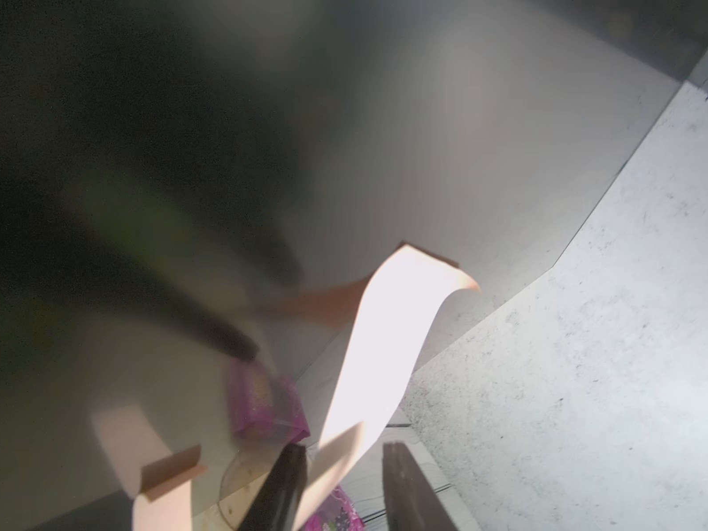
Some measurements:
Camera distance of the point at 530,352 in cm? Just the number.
55.4
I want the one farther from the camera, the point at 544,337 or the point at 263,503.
point at 544,337
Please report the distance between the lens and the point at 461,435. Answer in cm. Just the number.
57.9
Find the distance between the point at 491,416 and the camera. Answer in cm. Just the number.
56.5
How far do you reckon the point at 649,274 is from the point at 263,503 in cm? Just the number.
67.3
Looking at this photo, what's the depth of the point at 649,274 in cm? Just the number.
51.6
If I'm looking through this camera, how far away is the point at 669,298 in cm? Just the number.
50.4
